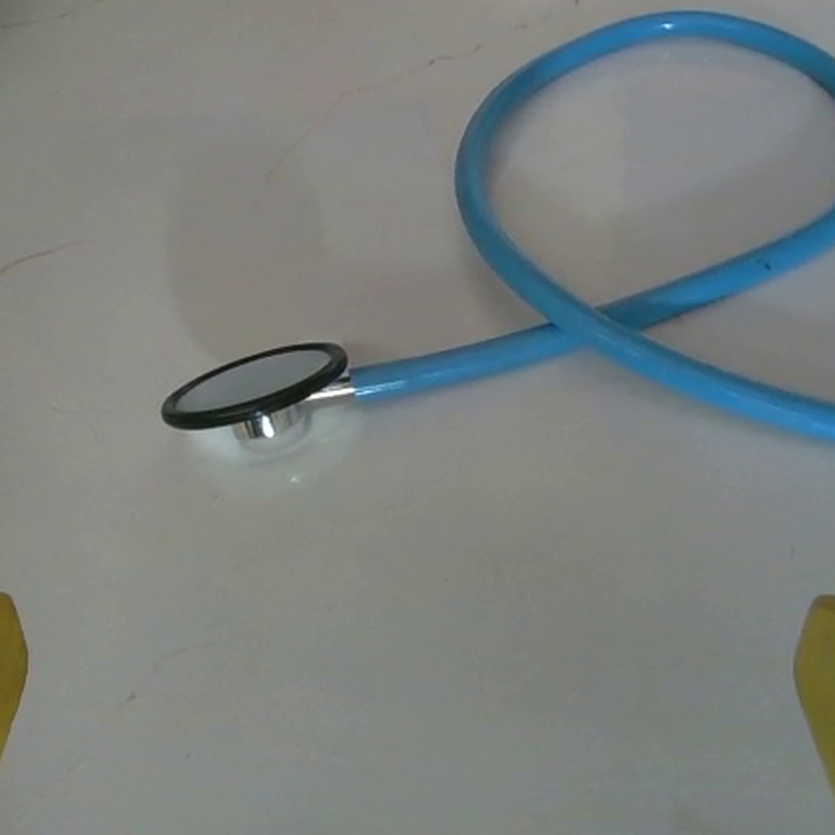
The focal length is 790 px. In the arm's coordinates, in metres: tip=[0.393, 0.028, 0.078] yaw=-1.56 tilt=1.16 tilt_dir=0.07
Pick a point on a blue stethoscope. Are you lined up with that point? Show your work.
Blue stethoscope: at (602, 313)
Where the gripper would land if lowered vertically: (455, 763)
Offset right in the picture ≈ 0.042 m
Offset up in the picture ≈ 0.101 m
Picture right, in the arm's axes = (cos(yaw), sin(yaw)) = (cos(-1.56), sin(-1.56)) = (0.011, -1.000)
Picture up, in the arm's axes = (-sin(yaw), cos(yaw)) = (1.000, 0.011)
Move = offset right * picture right + offset up * picture up = 0.042 * (0.011, -1.000) + 0.101 * (1.000, 0.011) = (0.101, -0.041) m
New position = tip + move = (0.393, 0.028) + (0.101, -0.041) = (0.494, -0.013) m
Distance to move = sqrt(0.101^2 + (-0.041)^2) = 0.109 m
Lined up (within 0.02 m)? 0.109 >= 0.02, so no
